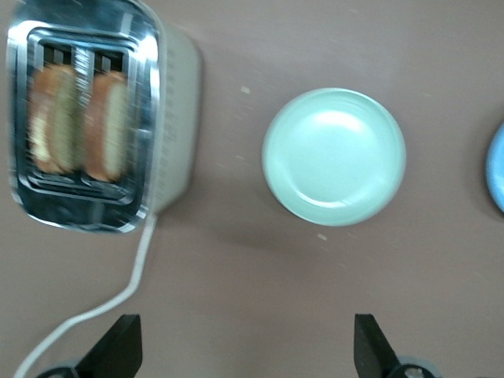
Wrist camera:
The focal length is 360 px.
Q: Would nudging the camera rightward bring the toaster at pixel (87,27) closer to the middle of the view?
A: No.
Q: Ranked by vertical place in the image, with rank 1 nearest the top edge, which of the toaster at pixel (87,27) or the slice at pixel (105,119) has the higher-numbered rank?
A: The slice.
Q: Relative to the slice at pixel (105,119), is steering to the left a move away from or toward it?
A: Toward.
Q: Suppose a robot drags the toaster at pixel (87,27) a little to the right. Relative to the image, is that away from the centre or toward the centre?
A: Toward the centre.
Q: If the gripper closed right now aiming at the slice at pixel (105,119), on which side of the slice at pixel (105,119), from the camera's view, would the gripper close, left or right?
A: Right.
